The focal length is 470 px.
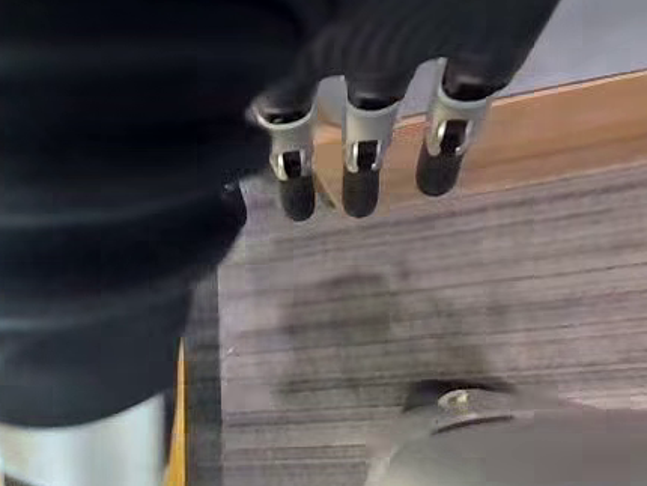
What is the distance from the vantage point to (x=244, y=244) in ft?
2.190

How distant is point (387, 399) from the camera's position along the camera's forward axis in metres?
0.581

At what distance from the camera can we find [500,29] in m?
0.110

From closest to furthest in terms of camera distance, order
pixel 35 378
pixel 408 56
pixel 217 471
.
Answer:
pixel 35 378 → pixel 408 56 → pixel 217 471

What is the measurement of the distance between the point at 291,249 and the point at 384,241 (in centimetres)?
12.5

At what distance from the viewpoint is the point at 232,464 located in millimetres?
592

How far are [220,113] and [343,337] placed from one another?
0.565m

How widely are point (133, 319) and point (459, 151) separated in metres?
0.168

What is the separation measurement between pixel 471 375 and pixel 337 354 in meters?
0.159

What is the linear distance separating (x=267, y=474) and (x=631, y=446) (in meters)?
0.496

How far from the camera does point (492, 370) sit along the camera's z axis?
571 mm

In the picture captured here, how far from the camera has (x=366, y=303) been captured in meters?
0.616

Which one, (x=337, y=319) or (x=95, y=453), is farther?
(x=337, y=319)

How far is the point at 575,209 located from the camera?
60.4 cm

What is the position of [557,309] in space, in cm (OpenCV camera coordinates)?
(26.7, 7.8, 57.8)

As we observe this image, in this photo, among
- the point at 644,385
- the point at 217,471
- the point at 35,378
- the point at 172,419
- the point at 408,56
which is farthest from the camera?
the point at 217,471

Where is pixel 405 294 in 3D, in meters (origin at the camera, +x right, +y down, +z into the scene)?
(0.102, 0.065, 0.611)

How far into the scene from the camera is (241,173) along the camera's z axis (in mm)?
70

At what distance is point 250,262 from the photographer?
0.659 meters

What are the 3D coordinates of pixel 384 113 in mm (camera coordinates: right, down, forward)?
(21, -46, 181)

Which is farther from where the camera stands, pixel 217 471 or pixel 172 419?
pixel 217 471

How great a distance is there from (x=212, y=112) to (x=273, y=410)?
59.0 centimetres
